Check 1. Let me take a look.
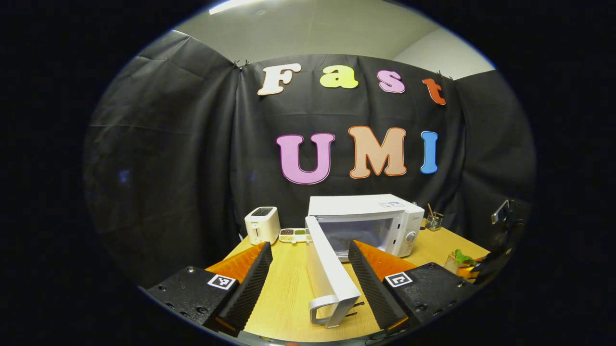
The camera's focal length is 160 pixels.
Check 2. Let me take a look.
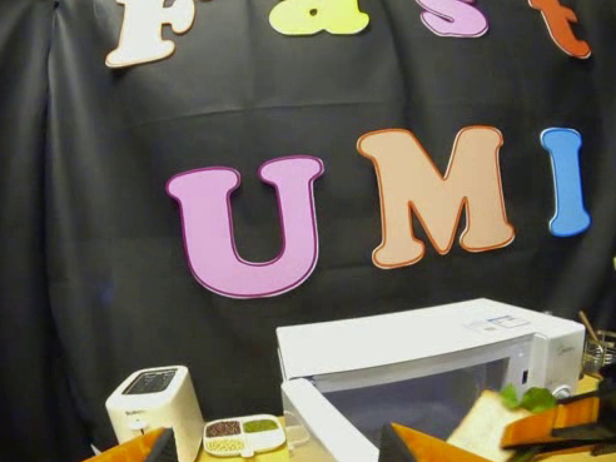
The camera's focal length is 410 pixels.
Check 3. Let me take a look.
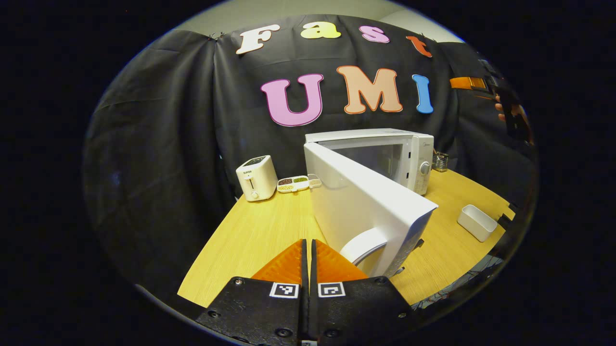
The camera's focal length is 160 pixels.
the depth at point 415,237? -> 3.6 inches
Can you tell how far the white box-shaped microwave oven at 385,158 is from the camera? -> 20.8 inches
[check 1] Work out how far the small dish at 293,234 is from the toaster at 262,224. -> 8.2 inches
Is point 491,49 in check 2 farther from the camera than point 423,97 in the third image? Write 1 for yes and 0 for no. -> 1
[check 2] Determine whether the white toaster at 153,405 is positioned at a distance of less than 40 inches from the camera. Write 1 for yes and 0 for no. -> 1
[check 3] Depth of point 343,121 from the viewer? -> 27.2 inches
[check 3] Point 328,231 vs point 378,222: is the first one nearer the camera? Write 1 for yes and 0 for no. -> 0
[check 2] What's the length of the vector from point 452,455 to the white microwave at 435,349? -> 14.6 inches
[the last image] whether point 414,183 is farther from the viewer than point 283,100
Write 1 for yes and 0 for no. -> 0
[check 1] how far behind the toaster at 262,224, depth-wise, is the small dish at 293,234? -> 5.4 inches
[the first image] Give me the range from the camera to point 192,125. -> 21.4 inches
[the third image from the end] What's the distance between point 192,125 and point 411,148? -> 46.3 inches
